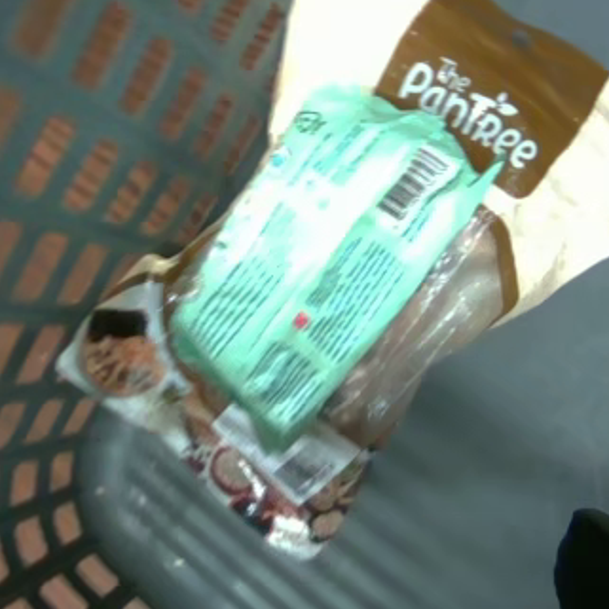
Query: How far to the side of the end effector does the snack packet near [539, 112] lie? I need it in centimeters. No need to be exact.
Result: My estimate is 10 cm right.
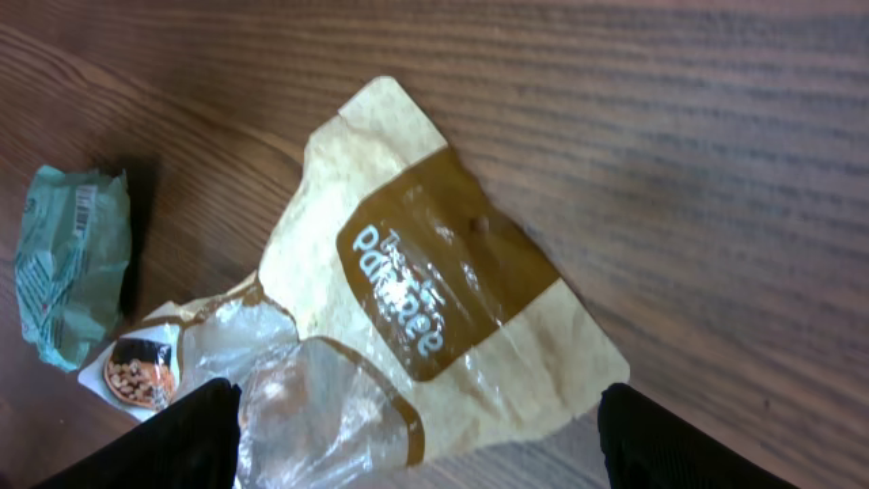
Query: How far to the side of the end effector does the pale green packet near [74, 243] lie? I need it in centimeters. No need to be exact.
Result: My estimate is 20 cm left.
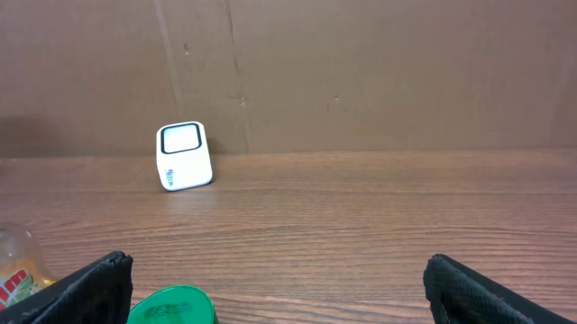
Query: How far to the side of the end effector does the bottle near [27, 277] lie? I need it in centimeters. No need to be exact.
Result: My estimate is 20 cm left.
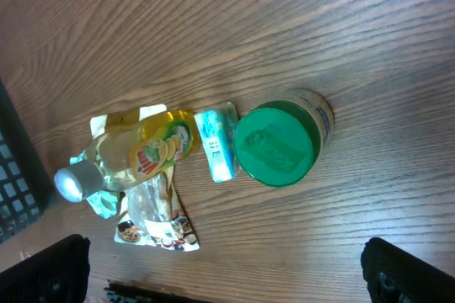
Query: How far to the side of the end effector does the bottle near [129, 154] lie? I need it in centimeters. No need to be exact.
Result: My estimate is 10 cm left.
